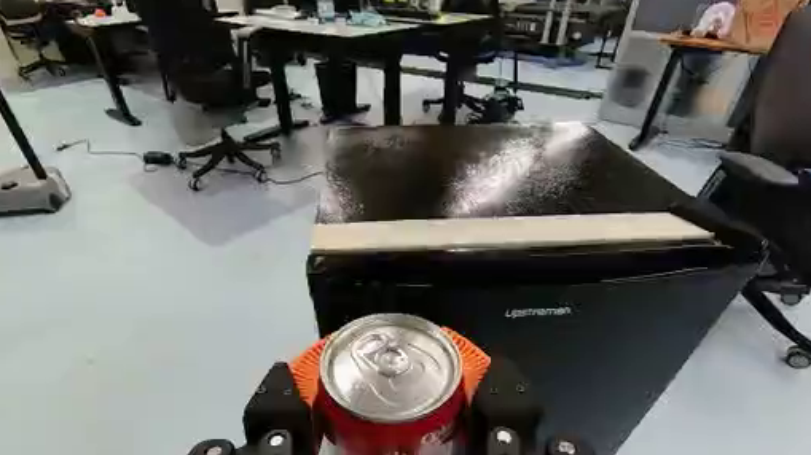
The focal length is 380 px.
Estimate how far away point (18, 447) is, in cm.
100.8
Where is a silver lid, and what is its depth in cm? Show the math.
Pixel: (387, 366)
Edges: (321, 368), (461, 368)
Apparent size = 461 - 321 = 140 px
Physical size: about 5.5 cm
Depth = focal length * physical size / apparent size = 380 * 5.5 / 140 = 14.9 cm
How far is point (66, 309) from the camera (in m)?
1.441
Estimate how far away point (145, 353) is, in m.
1.270
